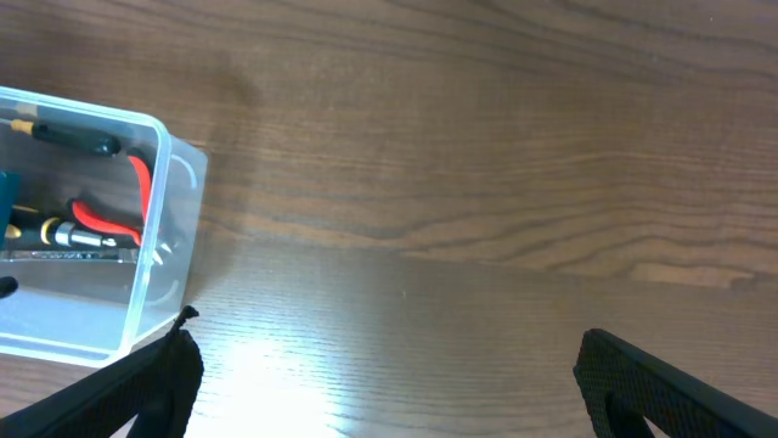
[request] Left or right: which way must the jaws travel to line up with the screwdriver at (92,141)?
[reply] left
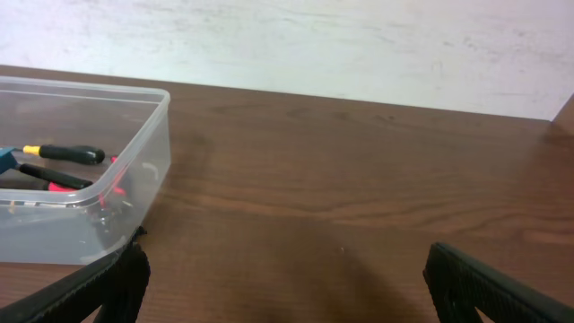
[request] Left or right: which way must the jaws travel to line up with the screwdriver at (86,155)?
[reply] left
